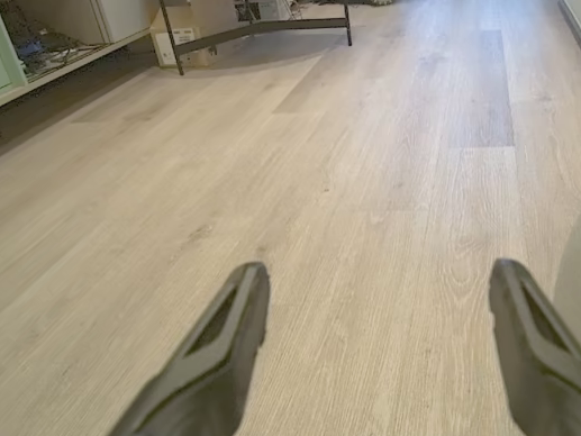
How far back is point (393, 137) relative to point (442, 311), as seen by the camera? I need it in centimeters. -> Close to 60 centimeters.
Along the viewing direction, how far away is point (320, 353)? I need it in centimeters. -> Depth: 84 centimeters.
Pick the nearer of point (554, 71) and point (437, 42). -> It looks like point (554, 71) is nearer.
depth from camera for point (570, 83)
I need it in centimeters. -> 156 centimeters.
